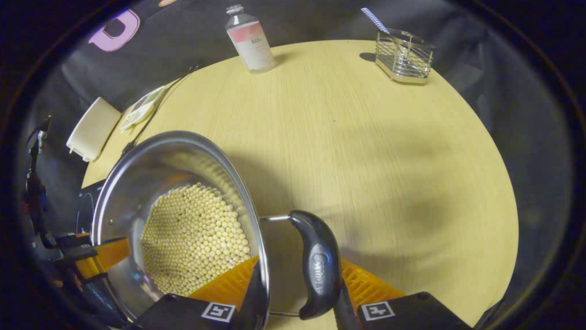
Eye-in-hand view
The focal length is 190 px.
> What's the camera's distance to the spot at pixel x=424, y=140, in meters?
0.187 meters
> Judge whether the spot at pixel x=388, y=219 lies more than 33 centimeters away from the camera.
no
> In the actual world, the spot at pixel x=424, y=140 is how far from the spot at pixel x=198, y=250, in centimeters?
30.4 centimeters
